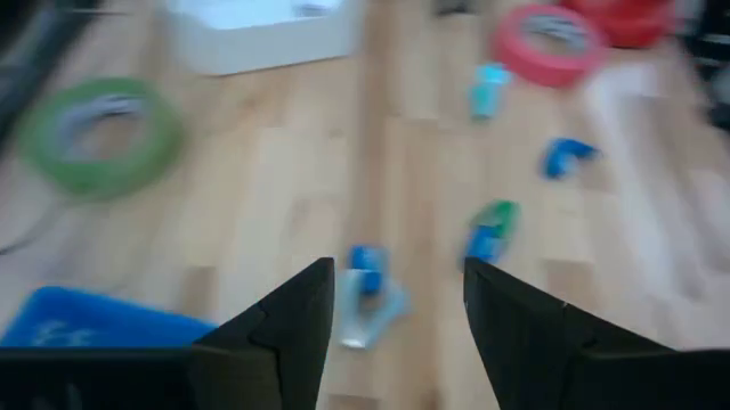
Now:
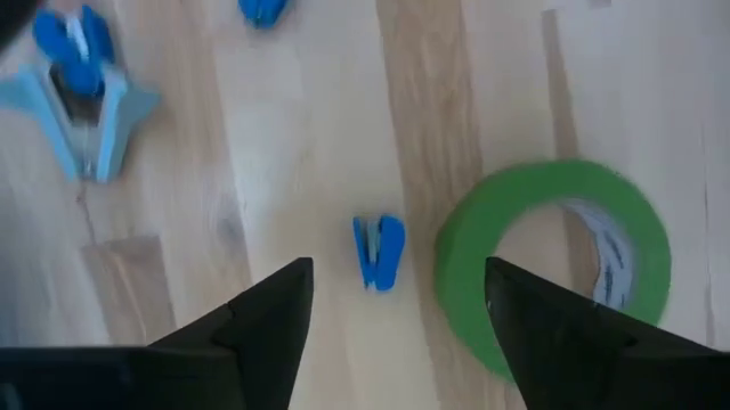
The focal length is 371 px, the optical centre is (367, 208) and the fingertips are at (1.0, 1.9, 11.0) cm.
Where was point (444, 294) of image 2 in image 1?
out of view
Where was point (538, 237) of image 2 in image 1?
out of view
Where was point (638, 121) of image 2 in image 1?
out of view
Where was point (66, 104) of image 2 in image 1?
[359, 299]
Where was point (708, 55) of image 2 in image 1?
out of view
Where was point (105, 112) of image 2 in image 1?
[385, 308]
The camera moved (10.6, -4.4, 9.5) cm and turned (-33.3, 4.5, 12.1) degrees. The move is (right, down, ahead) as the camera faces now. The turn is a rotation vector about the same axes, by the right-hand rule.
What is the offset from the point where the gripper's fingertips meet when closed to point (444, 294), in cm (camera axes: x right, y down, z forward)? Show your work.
Match in image 1: out of view, so can't triangulate
Estimated depth ≈ 20.1 cm
Right of the camera = (x − centre x) × depth / focal length = (444 − 367) × 20.1 / 371 = 4.2 cm
Down from the camera = (y − centre y) × depth / focal length = (294 − 208) × 20.1 / 371 = 4.7 cm
Offset = (right, down, depth) − fingertips = (4.2, 4.7, 20.1) − (1.0, 1.9, 11.0) = (3.2, 2.8, 9.1) cm
Between the fingers? no
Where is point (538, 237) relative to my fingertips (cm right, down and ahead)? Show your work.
Match in image 1: out of view, so can't triangulate
Estimated depth ≈ 20.7 cm
Right of the camera = (x − centre x) × depth / focal length = (538 − 367) × 20.7 / 371 = 9.5 cm
Down from the camera = (y − centre y) × depth / focal length = (237 − 208) × 20.7 / 371 = 1.6 cm
Offset = (right, down, depth) − fingertips = (9.5, 1.6, 20.7) − (1.0, 1.9, 11.0) = (8.5, -0.3, 9.7) cm
Between the fingers? no
